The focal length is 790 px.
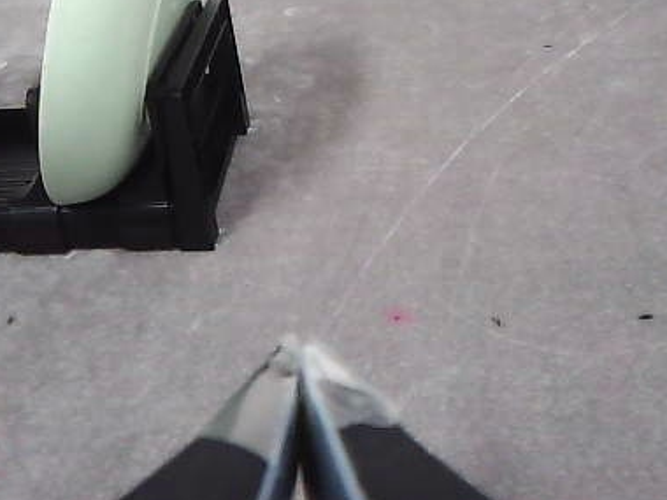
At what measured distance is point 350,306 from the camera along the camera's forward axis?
0.315 m

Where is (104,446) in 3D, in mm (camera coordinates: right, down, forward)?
(-78, 67, 270)

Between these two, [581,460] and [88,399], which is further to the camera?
[88,399]

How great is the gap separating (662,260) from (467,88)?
0.572 feet

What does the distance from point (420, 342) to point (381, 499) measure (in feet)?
0.702

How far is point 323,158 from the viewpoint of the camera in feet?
1.335

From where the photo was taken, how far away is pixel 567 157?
387 millimetres

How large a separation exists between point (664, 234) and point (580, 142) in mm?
80

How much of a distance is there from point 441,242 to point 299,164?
99 millimetres

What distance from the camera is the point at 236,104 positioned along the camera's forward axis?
42.7cm

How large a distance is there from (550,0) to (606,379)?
1.157 ft

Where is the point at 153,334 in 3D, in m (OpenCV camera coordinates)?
(-0.071, 0.033, 0.311)

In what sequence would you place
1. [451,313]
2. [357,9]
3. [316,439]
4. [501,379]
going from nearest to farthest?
1. [316,439]
2. [501,379]
3. [451,313]
4. [357,9]

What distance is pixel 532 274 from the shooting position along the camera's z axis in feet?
1.054

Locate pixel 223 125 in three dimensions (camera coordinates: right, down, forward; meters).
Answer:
(-0.056, -0.064, 0.399)

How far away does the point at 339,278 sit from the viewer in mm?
330

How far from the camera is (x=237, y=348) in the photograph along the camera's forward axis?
302 millimetres

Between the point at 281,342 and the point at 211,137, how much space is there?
11.8 cm

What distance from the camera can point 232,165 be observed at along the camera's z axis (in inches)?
16.17

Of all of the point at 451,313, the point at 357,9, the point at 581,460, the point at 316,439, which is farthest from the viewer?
the point at 357,9

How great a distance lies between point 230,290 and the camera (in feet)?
1.082

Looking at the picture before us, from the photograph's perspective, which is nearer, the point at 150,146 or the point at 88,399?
the point at 88,399

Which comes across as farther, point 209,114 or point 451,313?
point 209,114
